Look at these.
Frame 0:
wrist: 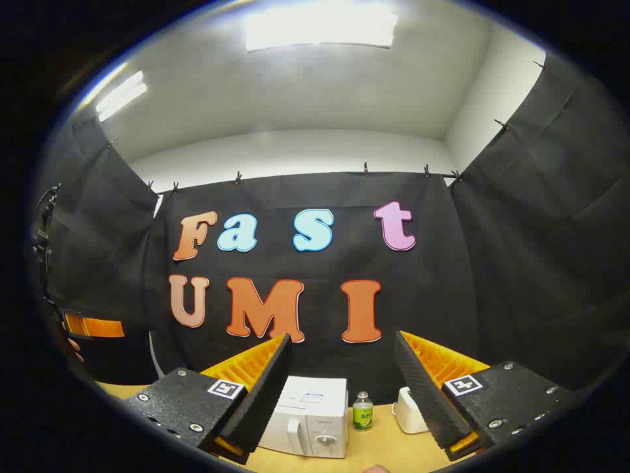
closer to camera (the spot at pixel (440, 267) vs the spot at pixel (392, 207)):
the spot at pixel (440, 267)
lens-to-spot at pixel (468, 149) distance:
132.9 cm
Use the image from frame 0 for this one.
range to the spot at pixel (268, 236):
96.0 cm
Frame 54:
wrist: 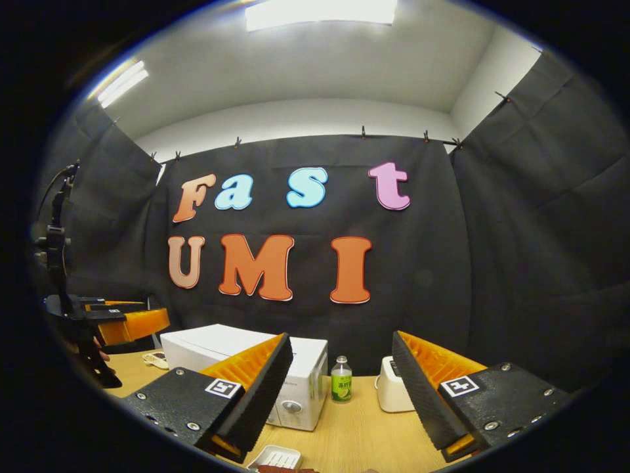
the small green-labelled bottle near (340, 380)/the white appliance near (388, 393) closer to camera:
the white appliance
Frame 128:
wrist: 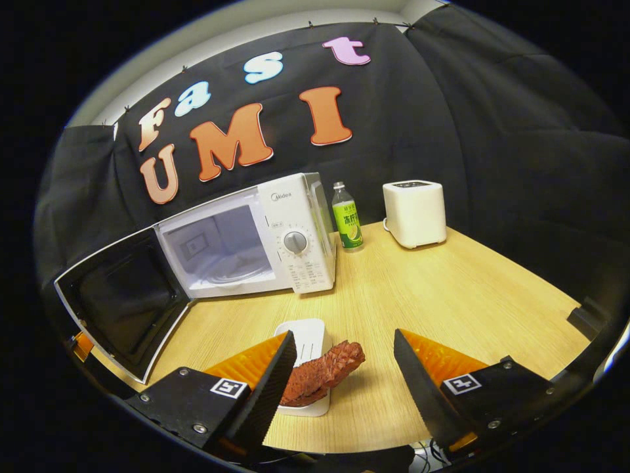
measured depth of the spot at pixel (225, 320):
38.4 cm
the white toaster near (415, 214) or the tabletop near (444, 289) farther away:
the white toaster
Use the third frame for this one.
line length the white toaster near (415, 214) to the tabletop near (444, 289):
20.7 cm
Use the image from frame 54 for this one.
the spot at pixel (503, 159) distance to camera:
53.9 cm
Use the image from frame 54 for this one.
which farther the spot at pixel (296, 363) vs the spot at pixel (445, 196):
the spot at pixel (445, 196)
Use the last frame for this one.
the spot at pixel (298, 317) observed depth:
34.1 cm
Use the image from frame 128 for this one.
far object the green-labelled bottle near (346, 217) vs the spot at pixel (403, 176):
the spot at pixel (403, 176)
